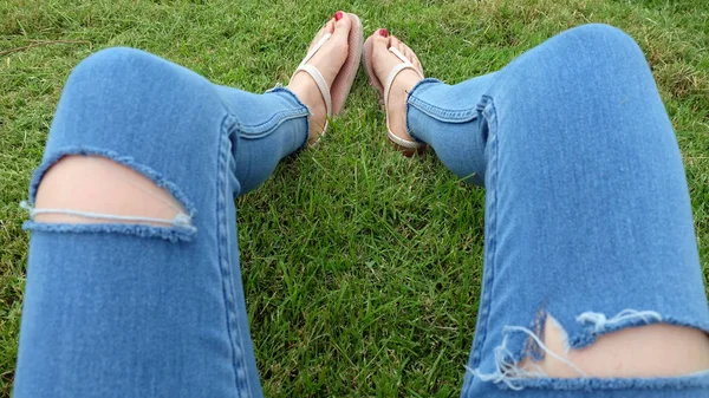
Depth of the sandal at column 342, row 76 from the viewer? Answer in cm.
Maybe 98.4 centimeters.

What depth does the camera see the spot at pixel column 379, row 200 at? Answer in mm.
Estimated at 841 millimeters.

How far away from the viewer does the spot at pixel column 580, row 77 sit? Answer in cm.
I'd say 58.1 centimeters.

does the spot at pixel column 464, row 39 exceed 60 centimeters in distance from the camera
yes

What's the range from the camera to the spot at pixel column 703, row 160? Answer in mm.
Roughly 893 millimeters from the viewpoint.

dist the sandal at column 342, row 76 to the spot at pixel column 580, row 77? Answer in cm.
They're about 46.2 centimeters apart.

